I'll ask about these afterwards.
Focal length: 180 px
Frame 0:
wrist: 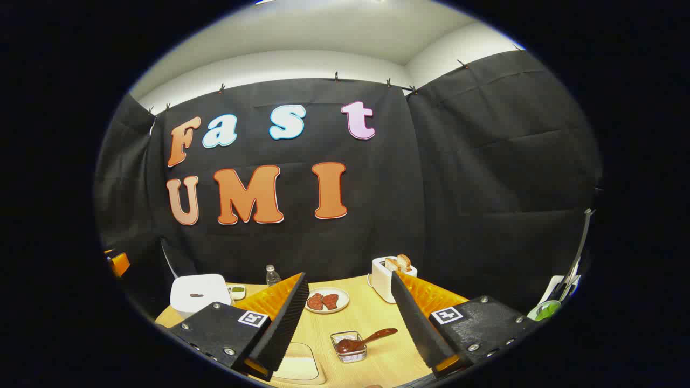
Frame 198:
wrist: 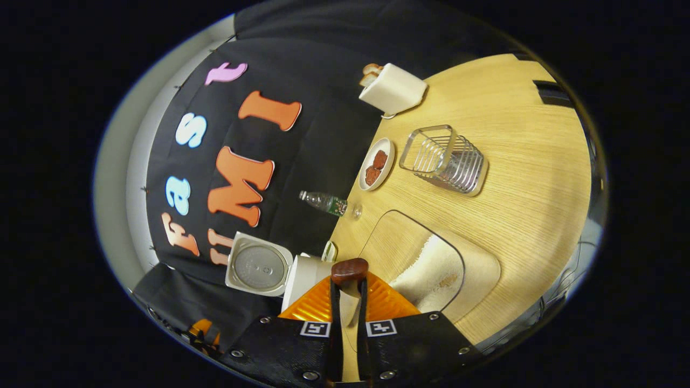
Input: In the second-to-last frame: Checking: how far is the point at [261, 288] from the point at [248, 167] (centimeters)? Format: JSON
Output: {"estimate_cm": 68.8}
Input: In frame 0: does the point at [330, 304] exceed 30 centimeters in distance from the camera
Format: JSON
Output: {"estimate": true}
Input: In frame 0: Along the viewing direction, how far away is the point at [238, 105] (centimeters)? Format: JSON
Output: {"estimate_cm": 71.6}
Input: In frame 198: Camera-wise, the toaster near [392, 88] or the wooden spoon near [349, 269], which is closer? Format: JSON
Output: {"estimate": "wooden spoon"}
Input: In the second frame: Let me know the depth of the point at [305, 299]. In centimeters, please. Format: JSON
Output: {"estimate_cm": 9.2}
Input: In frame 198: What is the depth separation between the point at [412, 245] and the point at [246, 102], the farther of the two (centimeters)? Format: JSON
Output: {"estimate_cm": 28.6}
